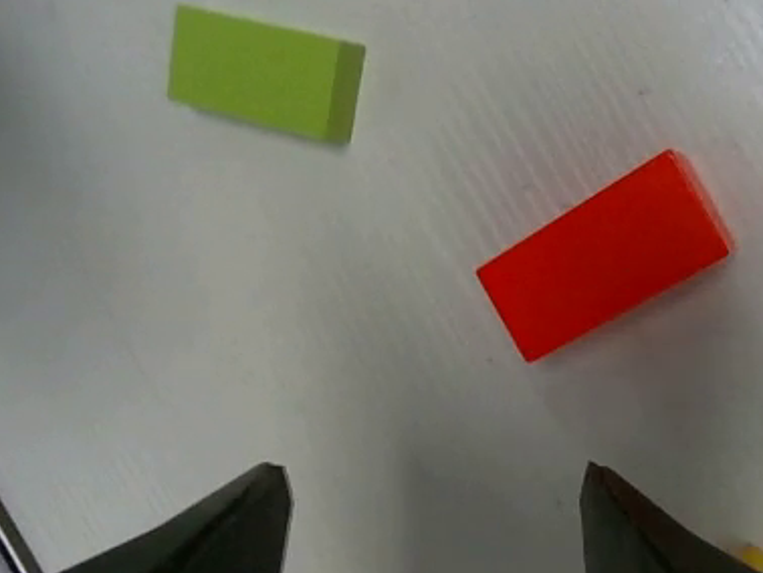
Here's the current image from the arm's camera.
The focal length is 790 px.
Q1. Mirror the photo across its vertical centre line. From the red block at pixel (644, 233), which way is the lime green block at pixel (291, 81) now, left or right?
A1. right

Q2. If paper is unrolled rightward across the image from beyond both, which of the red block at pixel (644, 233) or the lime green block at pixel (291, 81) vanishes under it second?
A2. the red block

